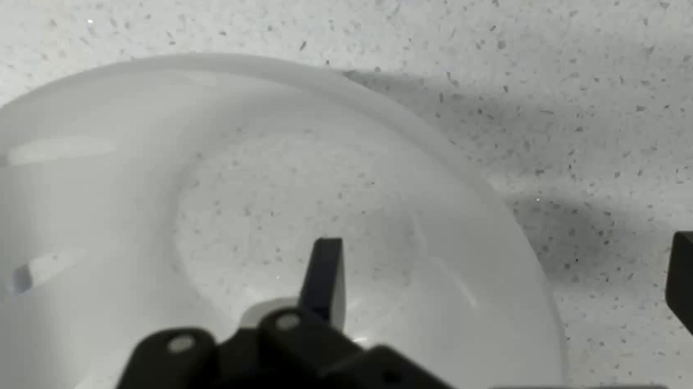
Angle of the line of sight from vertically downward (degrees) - 27°
